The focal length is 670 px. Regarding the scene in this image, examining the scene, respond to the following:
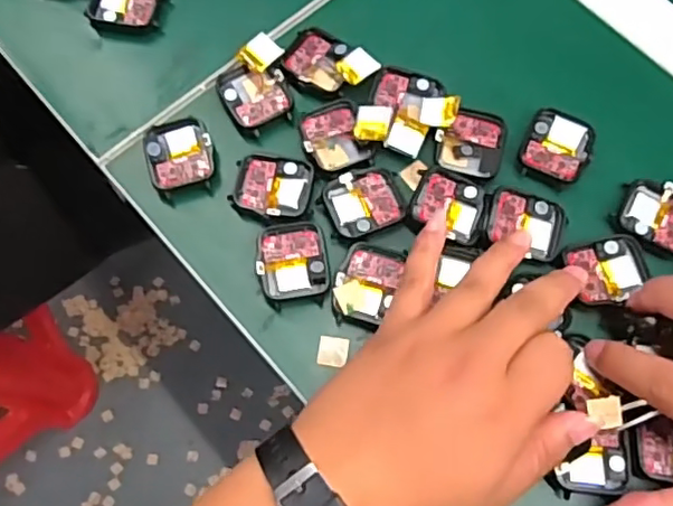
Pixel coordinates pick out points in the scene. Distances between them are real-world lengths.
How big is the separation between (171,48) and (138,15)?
0.092ft

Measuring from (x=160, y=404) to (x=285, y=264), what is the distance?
77.0 cm

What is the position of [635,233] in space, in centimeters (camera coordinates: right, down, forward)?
(16.5, -1.1, 36.8)

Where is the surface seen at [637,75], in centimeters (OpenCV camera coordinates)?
(18.4, -10.8, 40.9)

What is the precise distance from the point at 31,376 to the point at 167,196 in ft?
2.181

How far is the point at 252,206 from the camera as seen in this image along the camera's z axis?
0.378m

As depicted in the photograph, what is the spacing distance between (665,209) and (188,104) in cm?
28.2

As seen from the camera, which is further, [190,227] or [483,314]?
[190,227]

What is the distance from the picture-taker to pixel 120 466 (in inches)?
40.42

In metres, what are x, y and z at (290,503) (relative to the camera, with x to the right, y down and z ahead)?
(-0.019, 0.103, 0.277)

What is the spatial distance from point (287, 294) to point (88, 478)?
0.807 meters

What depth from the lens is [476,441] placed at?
0.288 metres

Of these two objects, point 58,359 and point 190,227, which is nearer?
point 190,227

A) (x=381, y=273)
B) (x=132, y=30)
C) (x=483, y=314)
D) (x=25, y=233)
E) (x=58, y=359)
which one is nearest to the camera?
(x=483, y=314)

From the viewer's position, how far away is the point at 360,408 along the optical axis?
0.963ft

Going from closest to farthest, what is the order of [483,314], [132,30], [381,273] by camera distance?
[483,314], [381,273], [132,30]

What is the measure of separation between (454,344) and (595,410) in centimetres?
8.0

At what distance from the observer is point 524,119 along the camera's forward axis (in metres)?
0.393

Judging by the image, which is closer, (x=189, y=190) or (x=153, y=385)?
(x=189, y=190)

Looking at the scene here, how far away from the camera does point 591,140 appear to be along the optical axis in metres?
0.389

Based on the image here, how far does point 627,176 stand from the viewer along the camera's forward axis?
0.383 meters

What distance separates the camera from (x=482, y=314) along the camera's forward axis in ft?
1.052

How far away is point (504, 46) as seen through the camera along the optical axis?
415mm
